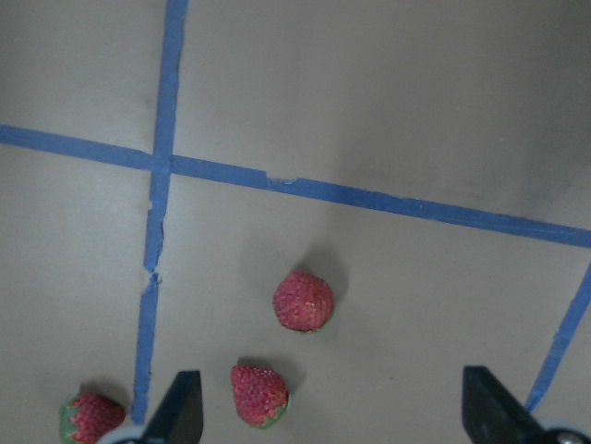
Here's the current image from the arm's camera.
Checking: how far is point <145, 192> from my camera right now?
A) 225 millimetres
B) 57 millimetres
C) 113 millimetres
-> A) 225 millimetres
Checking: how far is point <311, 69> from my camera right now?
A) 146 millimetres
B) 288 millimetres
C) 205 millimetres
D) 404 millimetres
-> C) 205 millimetres
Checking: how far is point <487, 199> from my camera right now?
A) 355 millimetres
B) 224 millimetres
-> B) 224 millimetres
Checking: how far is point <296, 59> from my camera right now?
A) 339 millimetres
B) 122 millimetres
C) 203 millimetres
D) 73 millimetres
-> C) 203 millimetres
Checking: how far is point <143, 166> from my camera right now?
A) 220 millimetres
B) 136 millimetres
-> A) 220 millimetres
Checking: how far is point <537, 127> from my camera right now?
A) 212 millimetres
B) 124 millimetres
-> A) 212 millimetres
